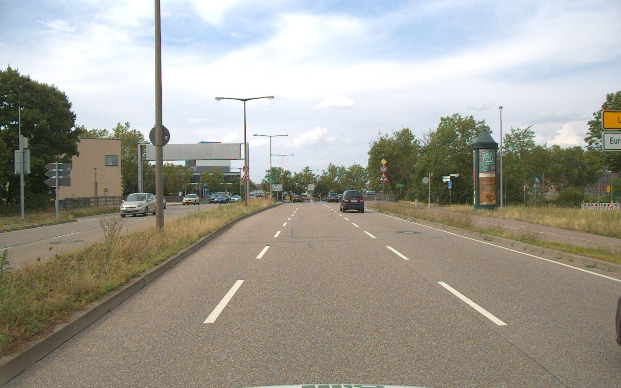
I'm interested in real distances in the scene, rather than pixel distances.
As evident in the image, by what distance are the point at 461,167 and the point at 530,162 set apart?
8403 mm

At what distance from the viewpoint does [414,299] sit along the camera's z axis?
7.59 metres

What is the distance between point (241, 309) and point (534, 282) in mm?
5366

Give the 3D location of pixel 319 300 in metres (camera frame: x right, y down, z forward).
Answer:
(0.06, 1.51, 7.54)

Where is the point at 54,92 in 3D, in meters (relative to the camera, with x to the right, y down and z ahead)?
(-25.04, -8.99, 50.02)

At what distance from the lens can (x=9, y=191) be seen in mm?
48198

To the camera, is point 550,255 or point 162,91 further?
point 162,91

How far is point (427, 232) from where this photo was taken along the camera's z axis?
68.0 feet

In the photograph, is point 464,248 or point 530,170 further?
point 530,170

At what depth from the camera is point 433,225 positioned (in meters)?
25.2

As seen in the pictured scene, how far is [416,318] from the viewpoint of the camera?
6.51 m

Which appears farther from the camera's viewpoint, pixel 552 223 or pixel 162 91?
pixel 552 223

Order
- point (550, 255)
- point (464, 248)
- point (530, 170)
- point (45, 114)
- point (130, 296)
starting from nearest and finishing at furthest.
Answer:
point (130, 296), point (550, 255), point (464, 248), point (45, 114), point (530, 170)

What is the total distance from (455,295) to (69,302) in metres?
5.32

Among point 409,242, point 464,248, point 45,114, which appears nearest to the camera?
point 464,248

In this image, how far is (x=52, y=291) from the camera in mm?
6643

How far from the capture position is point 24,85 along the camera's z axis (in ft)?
153

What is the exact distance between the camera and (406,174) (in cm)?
7221

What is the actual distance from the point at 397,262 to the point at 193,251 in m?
5.15

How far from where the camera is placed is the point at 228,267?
10588 millimetres

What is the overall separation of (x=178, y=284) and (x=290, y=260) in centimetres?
363

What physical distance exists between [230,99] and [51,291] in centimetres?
4554

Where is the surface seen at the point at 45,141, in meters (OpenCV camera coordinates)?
(-24.85, -4.30, 48.00)
